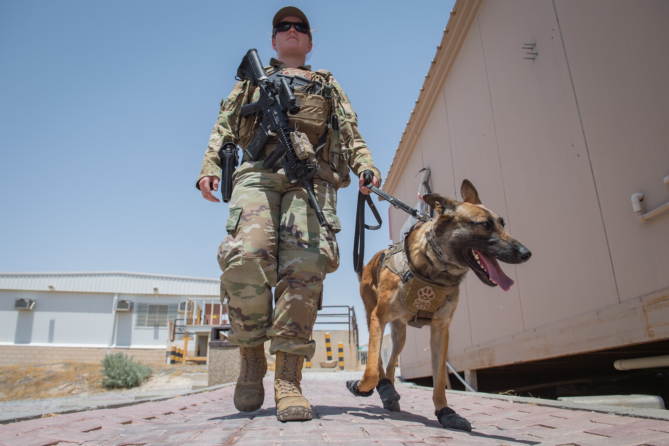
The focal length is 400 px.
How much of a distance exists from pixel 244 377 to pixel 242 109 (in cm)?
192

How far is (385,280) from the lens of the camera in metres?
2.96

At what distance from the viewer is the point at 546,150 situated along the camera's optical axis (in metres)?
3.74

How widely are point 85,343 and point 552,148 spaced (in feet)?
95.7

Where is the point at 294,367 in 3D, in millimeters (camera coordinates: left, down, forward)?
(233, 852, 2381)

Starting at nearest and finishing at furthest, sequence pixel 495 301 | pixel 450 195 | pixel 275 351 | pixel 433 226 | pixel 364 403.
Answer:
pixel 275 351, pixel 433 226, pixel 364 403, pixel 495 301, pixel 450 195

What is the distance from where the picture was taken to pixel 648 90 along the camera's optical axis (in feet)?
8.57

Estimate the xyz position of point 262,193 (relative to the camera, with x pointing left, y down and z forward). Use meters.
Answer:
(0.48, -0.19, 2.69)

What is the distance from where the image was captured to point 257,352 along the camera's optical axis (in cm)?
260

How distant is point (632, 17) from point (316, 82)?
86.2 inches

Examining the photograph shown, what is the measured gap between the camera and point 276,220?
266 cm

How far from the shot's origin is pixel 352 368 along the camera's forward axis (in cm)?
1473

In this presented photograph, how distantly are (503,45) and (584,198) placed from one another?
2215mm

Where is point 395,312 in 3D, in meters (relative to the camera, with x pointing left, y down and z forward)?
(-0.43, 0.62, 2.83)

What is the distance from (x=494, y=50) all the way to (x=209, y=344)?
6419mm

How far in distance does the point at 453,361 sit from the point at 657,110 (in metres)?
4.32

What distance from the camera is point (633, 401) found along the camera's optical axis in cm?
288

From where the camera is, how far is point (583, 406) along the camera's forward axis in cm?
271

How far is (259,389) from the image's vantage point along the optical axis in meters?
2.57

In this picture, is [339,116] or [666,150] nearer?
[666,150]

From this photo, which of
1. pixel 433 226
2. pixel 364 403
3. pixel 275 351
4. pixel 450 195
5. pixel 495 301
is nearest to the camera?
pixel 275 351

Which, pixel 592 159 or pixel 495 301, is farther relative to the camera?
pixel 495 301

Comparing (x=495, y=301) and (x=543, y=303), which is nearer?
(x=543, y=303)
